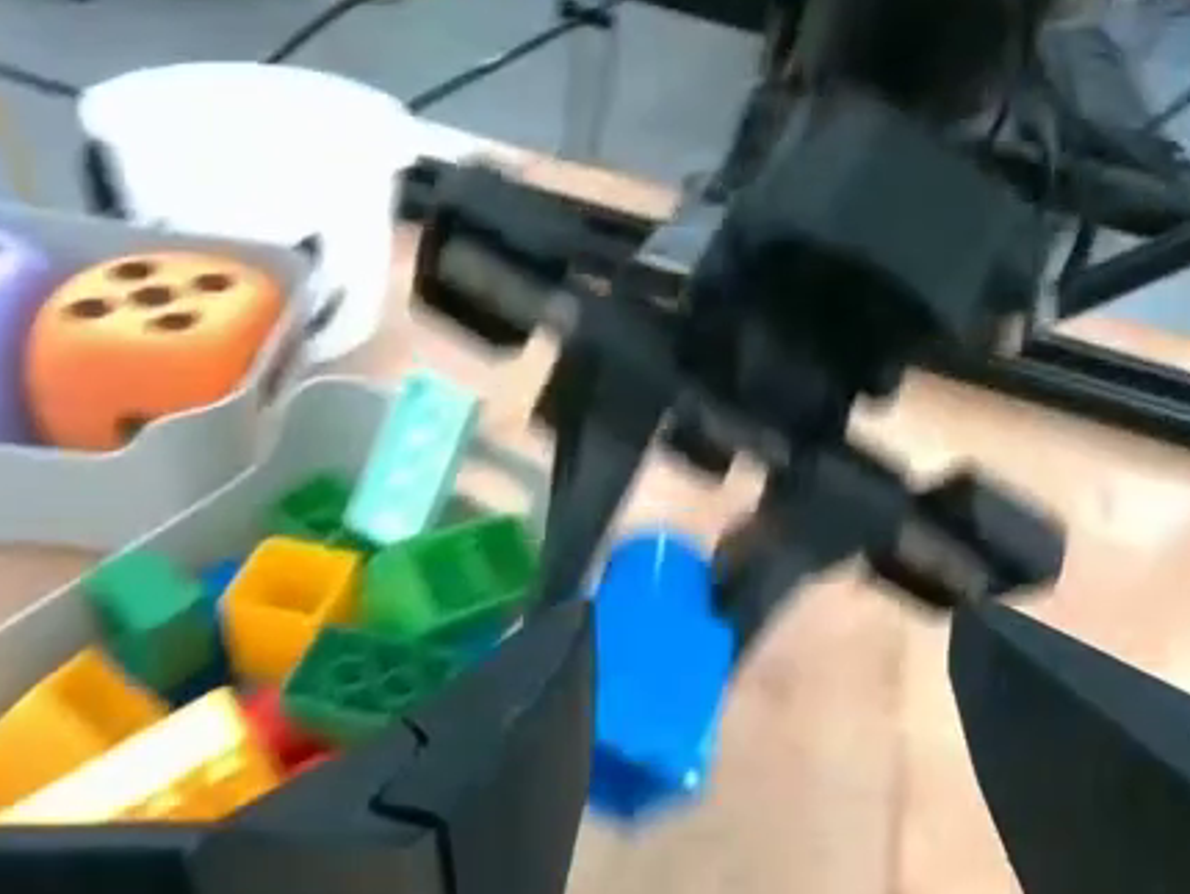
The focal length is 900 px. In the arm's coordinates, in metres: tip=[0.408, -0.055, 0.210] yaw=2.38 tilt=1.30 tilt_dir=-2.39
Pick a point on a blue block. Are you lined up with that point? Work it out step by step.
Blue block: at (651, 665)
Spot straight below the gripper: below the picture
Offset right in the picture: about -0.004 m
Offset up in the picture: about 0.053 m
Picture right, in the arm's axes = (cos(yaw), sin(yaw)) = (cos(2.38), sin(2.38)) = (-0.724, 0.690)
Picture up, in the arm's axes = (-sin(yaw), cos(yaw)) = (-0.690, -0.724)
Move = offset right * picture right + offset up * picture up = -0.004 * (-0.724, 0.690) + 0.053 * (-0.690, -0.724) = (-0.034, -0.041) m
New position = tip + move = (0.408, -0.055) + (-0.034, -0.041) = (0.374, -0.096) m
Length of the move = sqrt((-0.034)^2 + (-0.041)^2) = 0.053 m
Lined up (within 0.02 m)? 0.053 >= 0.02, so no
